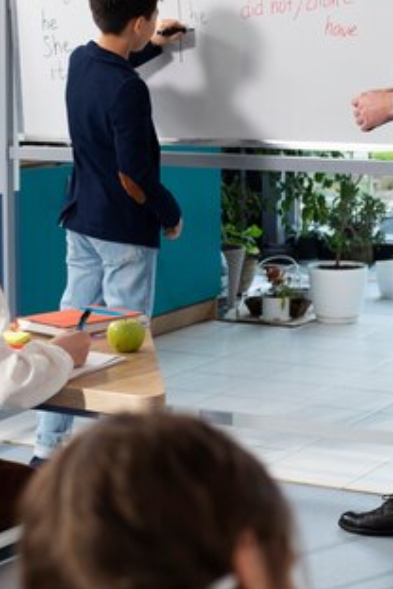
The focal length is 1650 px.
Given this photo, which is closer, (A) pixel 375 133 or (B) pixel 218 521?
(B) pixel 218 521

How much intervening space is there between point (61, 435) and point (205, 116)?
3.28 ft

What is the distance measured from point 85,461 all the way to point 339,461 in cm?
405

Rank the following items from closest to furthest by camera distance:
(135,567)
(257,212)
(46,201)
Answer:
1. (135,567)
2. (46,201)
3. (257,212)

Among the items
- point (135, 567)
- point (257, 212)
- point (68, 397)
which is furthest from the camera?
point (257, 212)

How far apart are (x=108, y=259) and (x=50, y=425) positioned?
48 centimetres

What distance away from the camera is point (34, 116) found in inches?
202

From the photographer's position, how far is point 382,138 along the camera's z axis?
14.6 ft

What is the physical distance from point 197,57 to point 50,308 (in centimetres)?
209

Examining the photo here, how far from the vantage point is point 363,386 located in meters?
6.34

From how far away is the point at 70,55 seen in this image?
4730 mm

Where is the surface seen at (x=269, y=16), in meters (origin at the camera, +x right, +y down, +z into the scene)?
(0.20, -0.77, 4.56)

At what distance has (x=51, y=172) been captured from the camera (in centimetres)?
645

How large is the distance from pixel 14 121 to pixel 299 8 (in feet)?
3.69

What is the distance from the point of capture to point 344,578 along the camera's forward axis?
4.03 metres

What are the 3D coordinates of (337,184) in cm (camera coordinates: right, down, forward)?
(71, -55, 827)

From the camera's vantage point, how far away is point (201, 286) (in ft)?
24.7

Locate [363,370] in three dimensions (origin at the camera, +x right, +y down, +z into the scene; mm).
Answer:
(668, 305, 6629)

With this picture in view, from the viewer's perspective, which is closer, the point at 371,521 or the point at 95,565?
the point at 95,565

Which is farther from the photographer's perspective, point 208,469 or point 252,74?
point 252,74

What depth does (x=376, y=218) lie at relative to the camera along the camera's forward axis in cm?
823

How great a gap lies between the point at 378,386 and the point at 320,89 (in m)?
2.07

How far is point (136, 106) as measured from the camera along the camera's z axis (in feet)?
14.5
